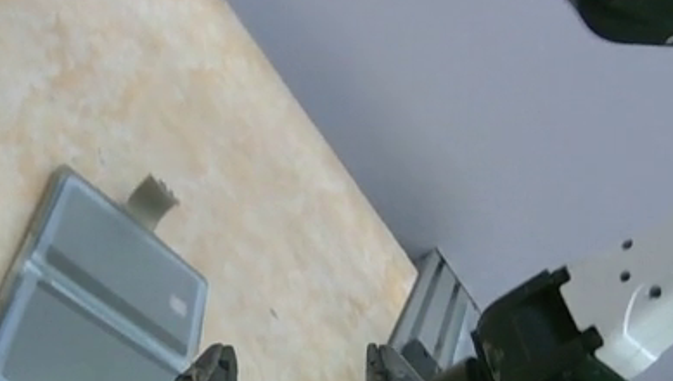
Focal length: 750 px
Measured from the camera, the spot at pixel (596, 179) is 75 cm away.
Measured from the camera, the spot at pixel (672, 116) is 71 cm away.
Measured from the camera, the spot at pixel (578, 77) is 73 cm away.
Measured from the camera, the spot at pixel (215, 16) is 68 cm away.
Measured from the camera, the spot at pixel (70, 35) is 46 cm away.
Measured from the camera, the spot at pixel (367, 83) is 78 cm away.
